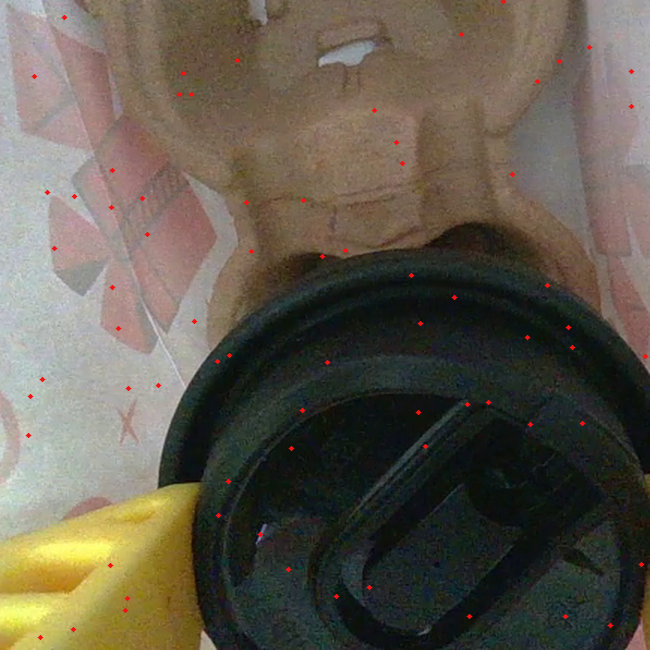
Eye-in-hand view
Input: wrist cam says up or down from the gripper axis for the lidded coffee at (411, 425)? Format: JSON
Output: {"answer": "up"}
